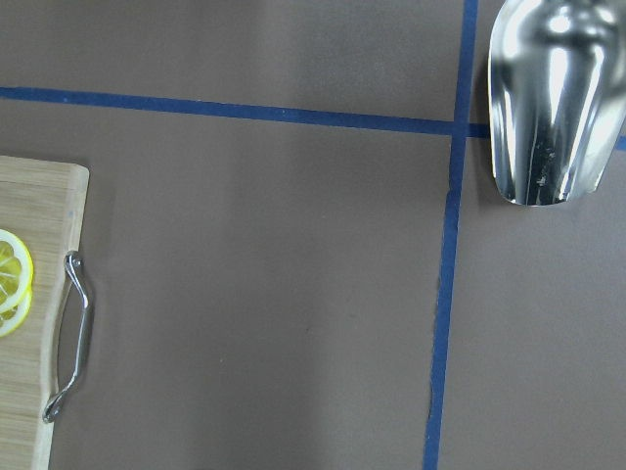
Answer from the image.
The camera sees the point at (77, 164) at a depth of 0.334 metres.
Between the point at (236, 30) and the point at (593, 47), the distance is 0.248 metres.
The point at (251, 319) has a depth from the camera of 0.325 metres.
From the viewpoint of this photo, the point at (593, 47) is 0.302 metres away.
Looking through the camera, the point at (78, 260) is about 0.324 metres away.
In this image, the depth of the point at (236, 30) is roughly 0.334 metres.
